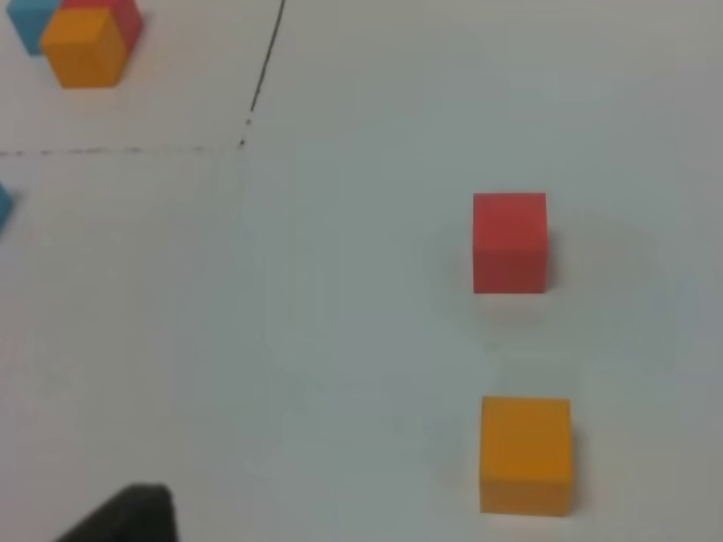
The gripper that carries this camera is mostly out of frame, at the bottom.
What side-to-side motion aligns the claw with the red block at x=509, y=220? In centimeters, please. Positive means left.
-4.4
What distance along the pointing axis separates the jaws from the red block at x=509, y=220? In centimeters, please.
31.3
